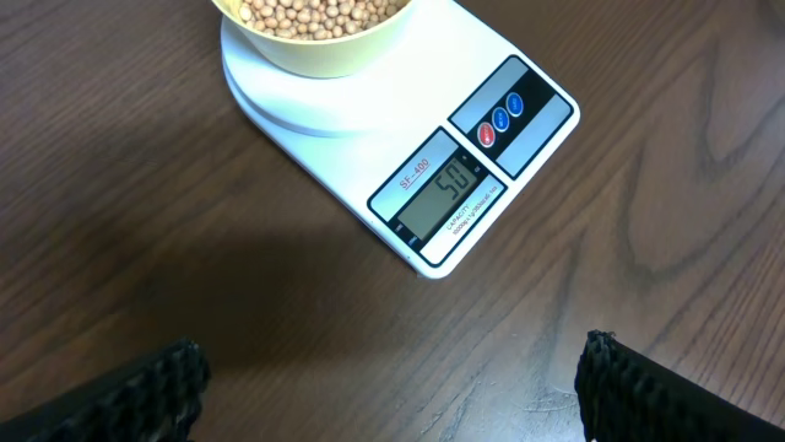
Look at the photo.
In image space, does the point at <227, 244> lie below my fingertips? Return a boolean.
False.
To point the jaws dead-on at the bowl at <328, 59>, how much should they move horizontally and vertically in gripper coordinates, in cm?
Shift 3.5 centimetres left and 5.6 centimetres up.
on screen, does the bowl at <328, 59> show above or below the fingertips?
The bowl at <328, 59> appears above the fingertips in the picture.
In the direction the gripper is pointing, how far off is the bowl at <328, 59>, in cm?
About 15.6 centimetres.
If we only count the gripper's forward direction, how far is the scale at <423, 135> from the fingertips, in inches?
6.5 inches ahead.
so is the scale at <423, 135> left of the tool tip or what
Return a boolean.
False
